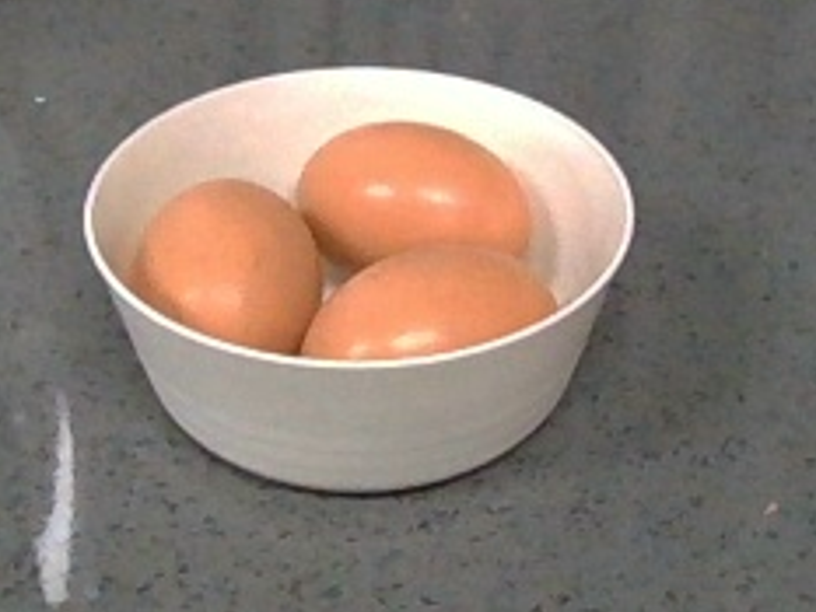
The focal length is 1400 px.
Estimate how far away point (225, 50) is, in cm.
47.2
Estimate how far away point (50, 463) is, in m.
0.298
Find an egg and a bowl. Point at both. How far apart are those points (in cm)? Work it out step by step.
Egg: pixel (229, 267), depth ≈ 29.3 cm
Bowl: pixel (330, 424), depth ≈ 26.9 cm
Offset in the image plane ≈ 3.6 cm
Depth offset = 29.3 - 26.9 = 2.4 cm
Straight-line distance = sqrt(offset in the image plane^2 + depth offset^2) = sqrt(3.6^2 + 2.4^2) = 4.3 cm
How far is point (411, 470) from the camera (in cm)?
28.2
